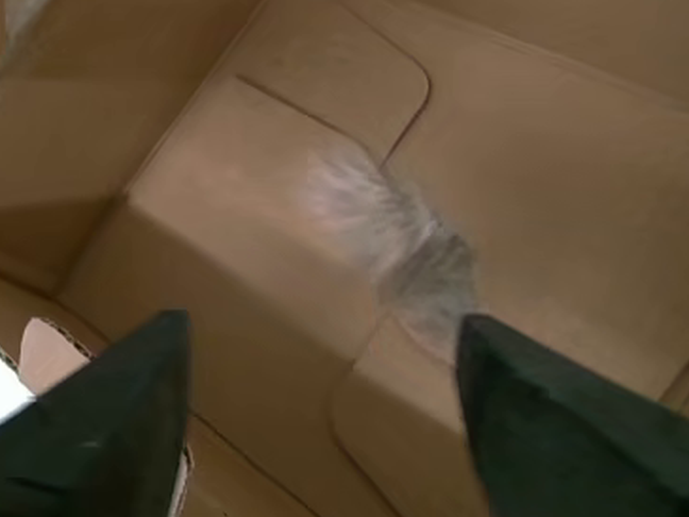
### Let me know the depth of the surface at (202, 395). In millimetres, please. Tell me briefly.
The surface at (202, 395) is at a depth of 286 millimetres.

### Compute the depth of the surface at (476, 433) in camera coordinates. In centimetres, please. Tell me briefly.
Looking through the camera, the surface at (476, 433) is about 10.0 centimetres away.

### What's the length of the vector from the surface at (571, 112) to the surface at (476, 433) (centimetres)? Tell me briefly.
A string stretched from the surface at (571, 112) to the surface at (476, 433) would measure 21.0 centimetres.

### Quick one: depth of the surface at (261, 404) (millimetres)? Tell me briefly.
The camera is separated from the surface at (261, 404) by 279 millimetres.

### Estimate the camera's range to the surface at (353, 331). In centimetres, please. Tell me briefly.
The z-distance from the camera to the surface at (353, 331) is 27.9 centimetres.

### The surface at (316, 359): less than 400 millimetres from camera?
yep

